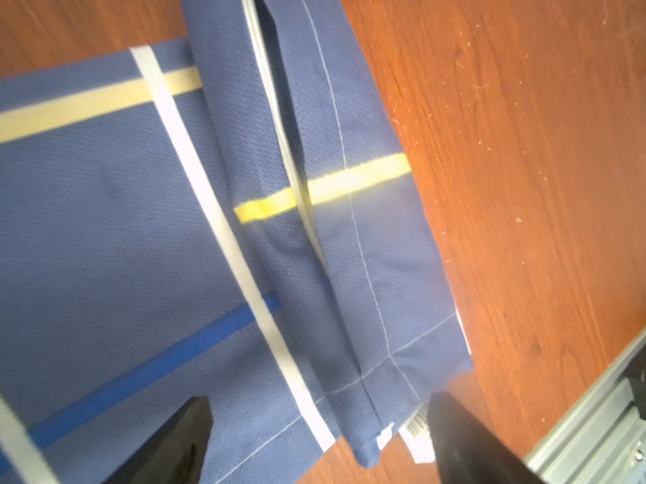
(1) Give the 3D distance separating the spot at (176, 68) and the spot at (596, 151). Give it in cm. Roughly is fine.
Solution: 34 cm
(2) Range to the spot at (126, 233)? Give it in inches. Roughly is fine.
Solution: 5 in
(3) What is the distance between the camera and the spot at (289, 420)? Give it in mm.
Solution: 142 mm
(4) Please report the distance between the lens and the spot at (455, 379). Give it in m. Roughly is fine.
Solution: 0.18 m
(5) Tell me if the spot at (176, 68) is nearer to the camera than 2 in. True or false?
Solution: False
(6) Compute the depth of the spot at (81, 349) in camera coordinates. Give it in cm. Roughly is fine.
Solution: 11 cm
